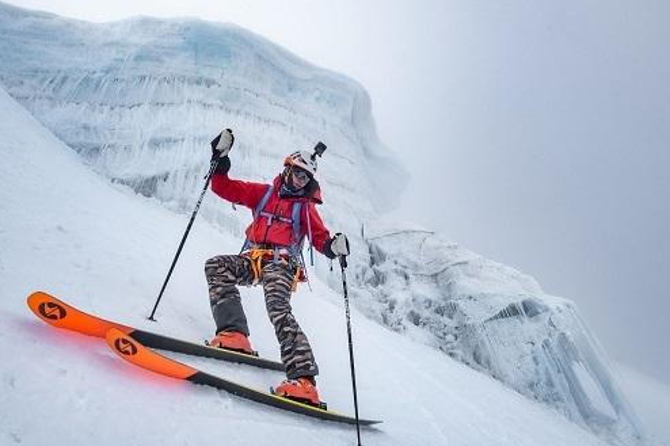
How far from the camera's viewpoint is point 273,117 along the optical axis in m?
22.2

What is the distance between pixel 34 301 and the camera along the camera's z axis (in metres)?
2.46

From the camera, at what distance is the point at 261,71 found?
2333 centimetres

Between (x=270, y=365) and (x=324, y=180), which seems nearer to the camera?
(x=270, y=365)

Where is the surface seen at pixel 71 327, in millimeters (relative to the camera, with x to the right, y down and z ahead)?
(-1684, 666, 2621)

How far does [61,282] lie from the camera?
3457 mm

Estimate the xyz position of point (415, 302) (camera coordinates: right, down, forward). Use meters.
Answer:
(3.15, 3.14, 16.56)

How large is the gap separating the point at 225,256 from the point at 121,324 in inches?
51.3

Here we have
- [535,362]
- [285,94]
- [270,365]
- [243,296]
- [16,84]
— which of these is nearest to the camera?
[270,365]

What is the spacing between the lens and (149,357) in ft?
8.75

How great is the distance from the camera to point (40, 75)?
1938 cm

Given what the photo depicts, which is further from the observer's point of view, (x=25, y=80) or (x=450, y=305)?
(x=25, y=80)

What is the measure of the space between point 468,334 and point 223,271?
13096 millimetres

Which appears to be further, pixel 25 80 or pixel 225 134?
pixel 25 80

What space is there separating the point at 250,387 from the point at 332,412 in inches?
30.8

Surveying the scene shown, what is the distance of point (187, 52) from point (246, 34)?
135 inches

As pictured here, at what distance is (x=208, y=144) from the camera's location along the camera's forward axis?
57.2ft

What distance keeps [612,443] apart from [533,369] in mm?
2846

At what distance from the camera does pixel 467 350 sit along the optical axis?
15.0 m

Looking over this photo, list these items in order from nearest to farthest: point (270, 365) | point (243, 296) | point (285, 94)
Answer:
point (270, 365), point (243, 296), point (285, 94)

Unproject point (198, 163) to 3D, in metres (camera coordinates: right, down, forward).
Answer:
(-5.41, -2.36, 16.52)

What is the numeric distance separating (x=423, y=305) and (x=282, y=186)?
13.0 m

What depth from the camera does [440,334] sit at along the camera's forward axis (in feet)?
51.3
